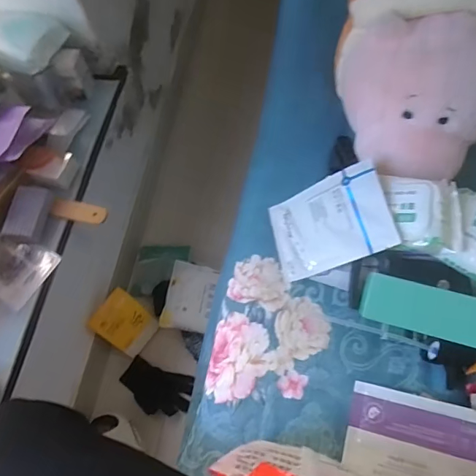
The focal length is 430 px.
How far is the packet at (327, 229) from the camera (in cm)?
55.3
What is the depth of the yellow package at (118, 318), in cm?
96.2
